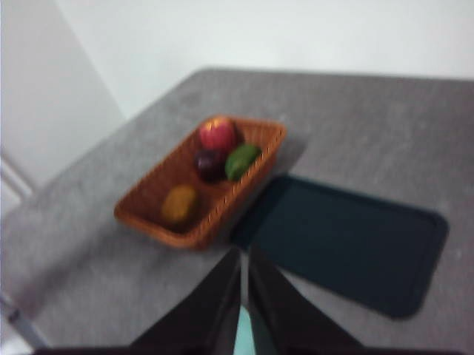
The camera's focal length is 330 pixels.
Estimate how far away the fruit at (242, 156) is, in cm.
56.9
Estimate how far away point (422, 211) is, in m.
0.453
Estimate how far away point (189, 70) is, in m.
1.105
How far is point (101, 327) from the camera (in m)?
0.462
